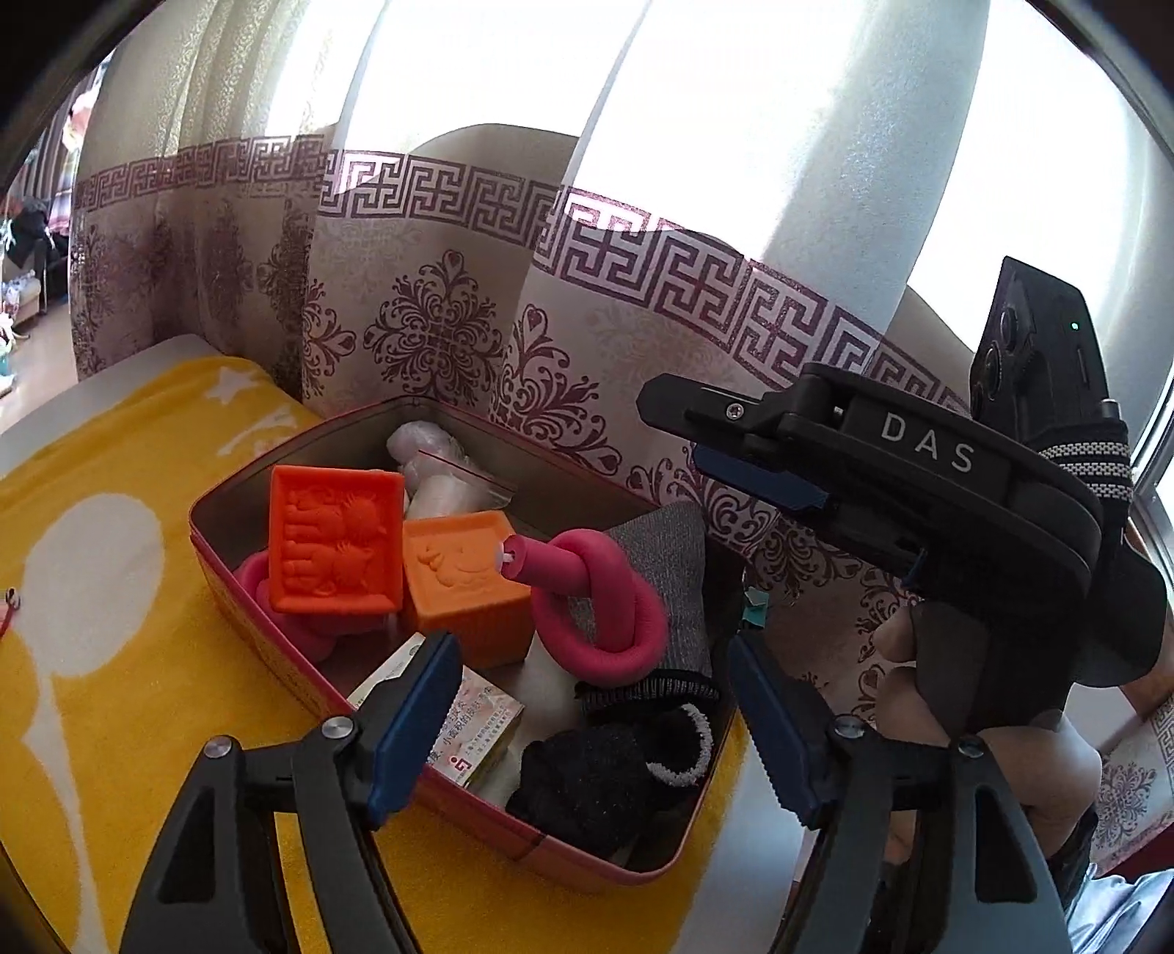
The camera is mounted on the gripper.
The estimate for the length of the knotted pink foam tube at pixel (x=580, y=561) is 6.3cm.
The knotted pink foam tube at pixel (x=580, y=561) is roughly 4.4cm across.
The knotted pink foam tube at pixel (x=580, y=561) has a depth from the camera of 16.9cm.
